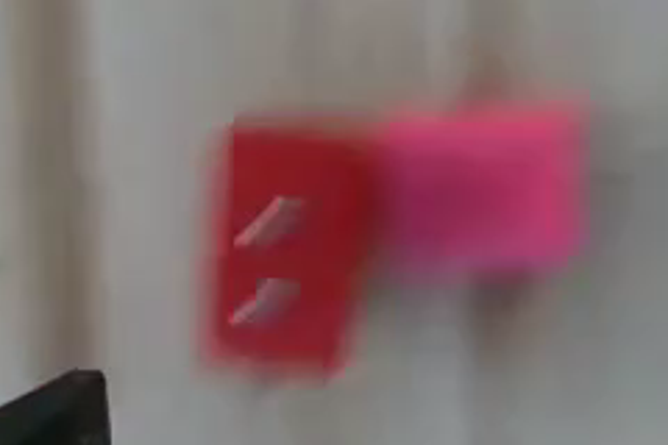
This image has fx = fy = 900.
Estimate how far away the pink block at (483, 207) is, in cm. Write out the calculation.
Physical size ~ 3.4 cm
Opposite edges: (479, 105), (486, 274)
Size in the image = sqrt((486 - 479)**2 + (274 - 105)**2) = 169 px
Depth = focal length * physical size / size in the image = 900 * 3.4 / 169 = 18.1 cm
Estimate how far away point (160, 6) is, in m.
0.210
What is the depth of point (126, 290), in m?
0.220
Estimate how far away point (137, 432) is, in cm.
22.5
